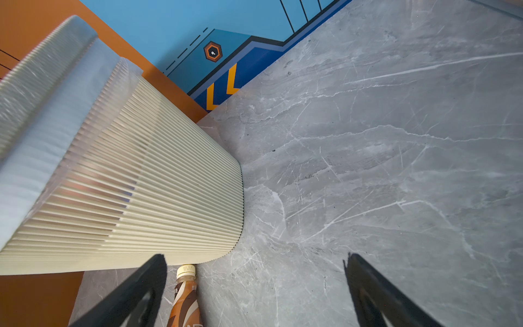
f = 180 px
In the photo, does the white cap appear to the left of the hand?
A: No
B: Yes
B

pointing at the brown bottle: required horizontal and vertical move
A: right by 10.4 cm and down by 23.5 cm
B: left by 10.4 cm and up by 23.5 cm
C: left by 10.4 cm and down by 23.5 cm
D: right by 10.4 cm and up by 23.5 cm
C

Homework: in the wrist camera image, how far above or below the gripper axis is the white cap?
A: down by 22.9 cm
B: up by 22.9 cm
A

